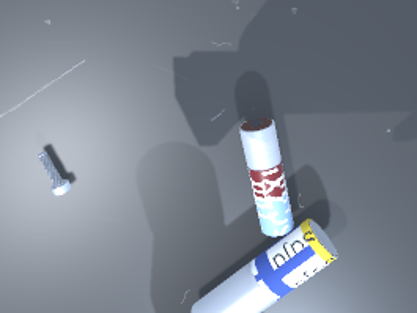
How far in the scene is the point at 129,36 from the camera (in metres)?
0.20

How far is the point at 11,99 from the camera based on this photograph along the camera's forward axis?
0.675ft

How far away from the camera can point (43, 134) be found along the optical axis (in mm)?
212

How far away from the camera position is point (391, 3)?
0.19m

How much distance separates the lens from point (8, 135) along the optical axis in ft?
0.70

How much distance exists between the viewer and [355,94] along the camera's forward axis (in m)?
0.20

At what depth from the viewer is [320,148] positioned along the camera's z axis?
21.3cm
